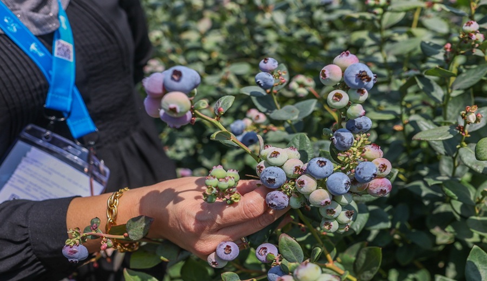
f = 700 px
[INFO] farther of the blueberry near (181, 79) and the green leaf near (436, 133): The green leaf
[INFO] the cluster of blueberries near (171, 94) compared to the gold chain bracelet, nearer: The cluster of blueberries
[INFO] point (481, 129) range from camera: 61.9 cm
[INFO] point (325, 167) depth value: 50.0 cm
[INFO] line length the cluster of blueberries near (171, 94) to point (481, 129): 29.9 cm
